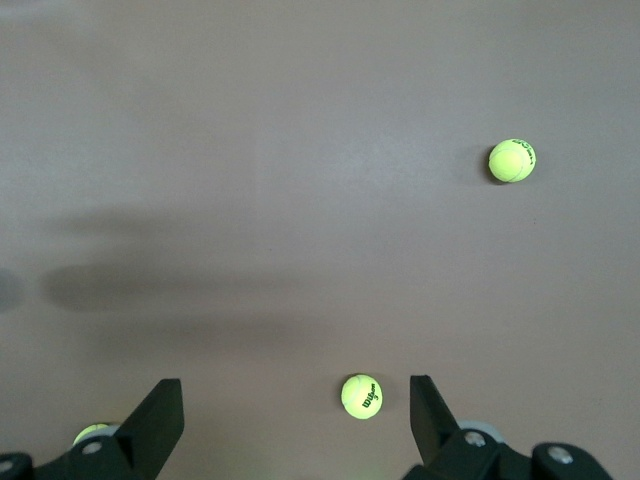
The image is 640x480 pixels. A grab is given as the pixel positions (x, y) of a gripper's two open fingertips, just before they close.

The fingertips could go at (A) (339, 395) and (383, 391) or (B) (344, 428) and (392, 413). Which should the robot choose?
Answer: A

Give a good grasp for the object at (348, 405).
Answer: [[336, 398], [386, 389]]

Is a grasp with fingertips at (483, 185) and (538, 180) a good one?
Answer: No

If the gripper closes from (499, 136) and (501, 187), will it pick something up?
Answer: Yes

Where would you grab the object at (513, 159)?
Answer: [[504, 135], [514, 187]]

